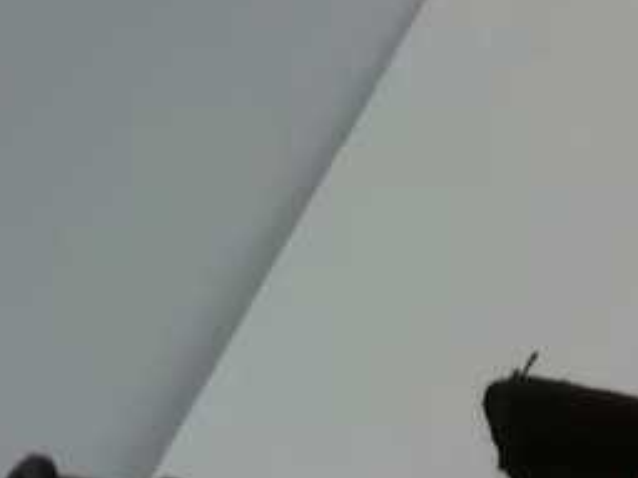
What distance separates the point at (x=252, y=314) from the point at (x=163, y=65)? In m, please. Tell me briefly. About 0.136 m apart.
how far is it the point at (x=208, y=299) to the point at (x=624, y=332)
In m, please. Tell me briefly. Around 0.231 m, point to point.
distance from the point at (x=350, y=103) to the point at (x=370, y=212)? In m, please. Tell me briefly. Around 0.062 m, point to point.
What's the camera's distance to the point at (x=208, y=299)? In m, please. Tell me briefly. Approximately 0.716 m.
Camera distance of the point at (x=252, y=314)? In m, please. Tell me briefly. About 0.738 m.
